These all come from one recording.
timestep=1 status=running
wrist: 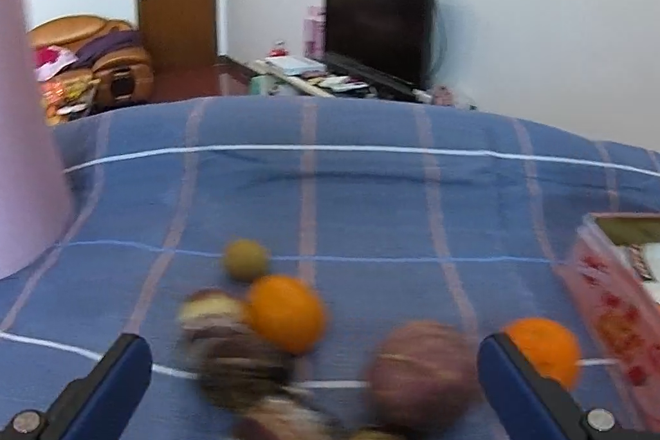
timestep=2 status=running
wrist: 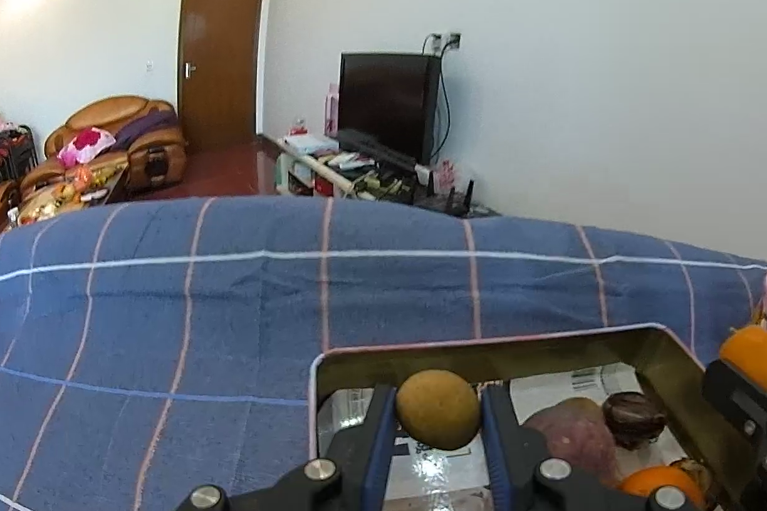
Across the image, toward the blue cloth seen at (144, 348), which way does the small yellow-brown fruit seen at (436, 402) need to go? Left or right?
left
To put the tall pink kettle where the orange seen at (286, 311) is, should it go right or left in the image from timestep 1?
right
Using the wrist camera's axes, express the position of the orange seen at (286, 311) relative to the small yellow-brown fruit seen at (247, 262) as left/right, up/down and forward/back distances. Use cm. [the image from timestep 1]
right: 2.5cm, then down: 1.8cm, then back: 4.2cm
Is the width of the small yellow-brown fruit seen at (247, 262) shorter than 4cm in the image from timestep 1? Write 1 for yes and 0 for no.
1
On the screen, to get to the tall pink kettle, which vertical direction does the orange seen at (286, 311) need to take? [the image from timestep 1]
up
